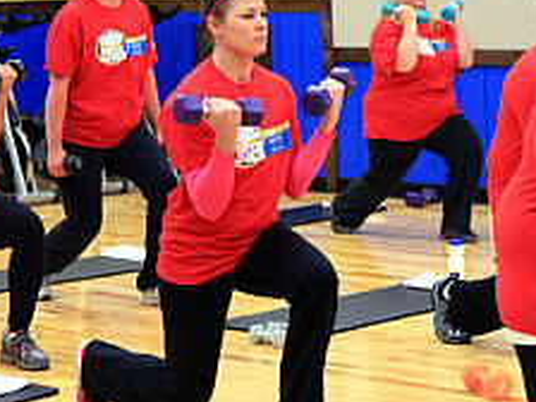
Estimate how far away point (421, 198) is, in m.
9.58
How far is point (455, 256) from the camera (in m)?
6.07
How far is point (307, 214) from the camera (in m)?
9.27
